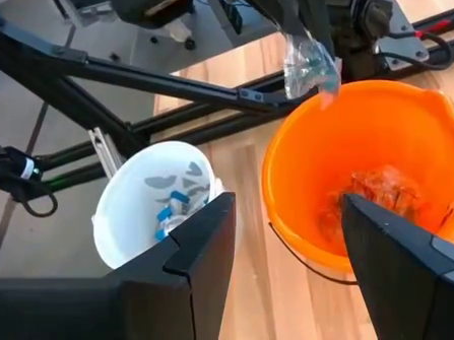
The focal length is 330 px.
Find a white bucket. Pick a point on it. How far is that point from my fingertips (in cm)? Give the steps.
Where the fingertips would meet: at (297, 212), depth ≈ 10.9 cm
White bucket: at (170, 167), depth ≈ 41.1 cm
Forward = object depth − fingertip depth = 41.1 − 10.9 = 30.2 cm
Right of the fingertips ≈ -12.9 cm
Down from the fingertips ≈ -0.3 cm
Total distance = √(forward² + right² + down²) = √(30.2² + (-12.9)² + (-0.3)²) = 32.8 cm
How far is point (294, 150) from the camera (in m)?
0.318
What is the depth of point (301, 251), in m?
0.247
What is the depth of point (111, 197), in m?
0.378
